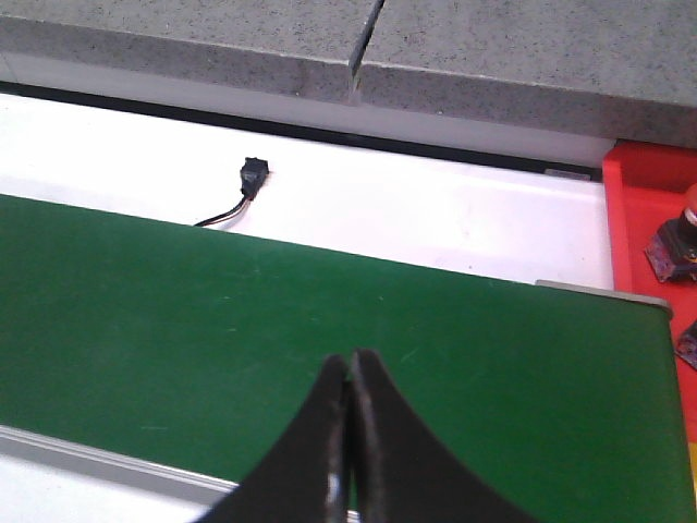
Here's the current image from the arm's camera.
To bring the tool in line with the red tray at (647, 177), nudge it right.
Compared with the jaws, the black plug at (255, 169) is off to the left.
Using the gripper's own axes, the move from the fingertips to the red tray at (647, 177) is 9.7 inches right, 1.2 inches down and 13.7 inches forward.
